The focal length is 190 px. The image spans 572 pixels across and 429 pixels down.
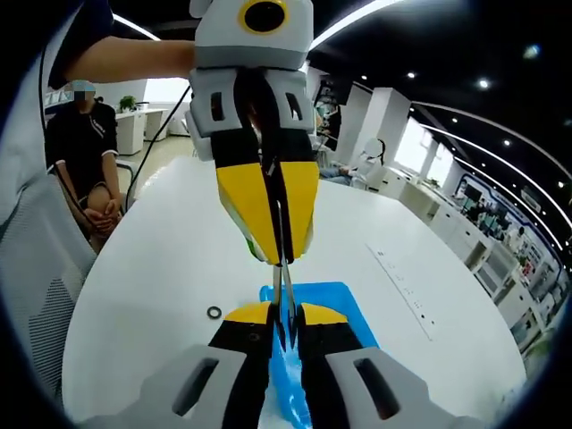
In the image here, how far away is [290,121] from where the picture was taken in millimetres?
97

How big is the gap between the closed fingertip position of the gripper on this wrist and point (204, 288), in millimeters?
163

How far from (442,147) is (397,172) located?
3.391m

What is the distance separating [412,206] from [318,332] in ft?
10.859

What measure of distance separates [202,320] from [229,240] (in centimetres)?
16.4

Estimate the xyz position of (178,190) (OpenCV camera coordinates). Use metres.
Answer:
(-0.276, -0.071, 0.418)

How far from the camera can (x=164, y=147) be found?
2.953 metres

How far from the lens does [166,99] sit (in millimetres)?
3032

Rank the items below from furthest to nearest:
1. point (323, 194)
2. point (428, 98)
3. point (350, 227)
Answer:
point (428, 98)
point (323, 194)
point (350, 227)

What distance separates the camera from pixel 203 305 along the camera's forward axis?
20.9 cm

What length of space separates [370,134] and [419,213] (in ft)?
6.959

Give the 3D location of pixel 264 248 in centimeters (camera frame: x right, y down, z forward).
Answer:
(-1.0, 1.3, 8.0)

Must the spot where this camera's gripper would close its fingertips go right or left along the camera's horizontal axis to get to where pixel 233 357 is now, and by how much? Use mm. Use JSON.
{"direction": "left", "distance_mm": 23}

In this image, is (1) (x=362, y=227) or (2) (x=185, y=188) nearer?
(2) (x=185, y=188)

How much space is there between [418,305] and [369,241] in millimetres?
222

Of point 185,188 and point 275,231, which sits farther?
point 185,188

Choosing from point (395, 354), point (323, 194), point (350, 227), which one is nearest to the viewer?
point (395, 354)

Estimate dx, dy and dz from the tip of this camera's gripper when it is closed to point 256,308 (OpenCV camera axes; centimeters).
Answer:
(-2.0, -1.4, -3.4)

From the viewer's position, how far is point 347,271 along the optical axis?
351 millimetres

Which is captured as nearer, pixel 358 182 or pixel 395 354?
pixel 395 354

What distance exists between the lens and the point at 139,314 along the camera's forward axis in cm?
15.7

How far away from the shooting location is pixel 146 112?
226.0 centimetres

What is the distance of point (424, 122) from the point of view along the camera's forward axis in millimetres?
3842

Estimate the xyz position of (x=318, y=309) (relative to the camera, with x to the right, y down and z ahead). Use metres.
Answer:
(0.017, 0.050, 0.094)

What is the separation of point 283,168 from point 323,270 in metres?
0.284

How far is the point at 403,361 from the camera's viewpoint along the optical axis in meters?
0.188

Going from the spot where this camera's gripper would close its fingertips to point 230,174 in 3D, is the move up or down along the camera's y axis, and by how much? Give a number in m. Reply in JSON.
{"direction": "up", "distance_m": 0.081}
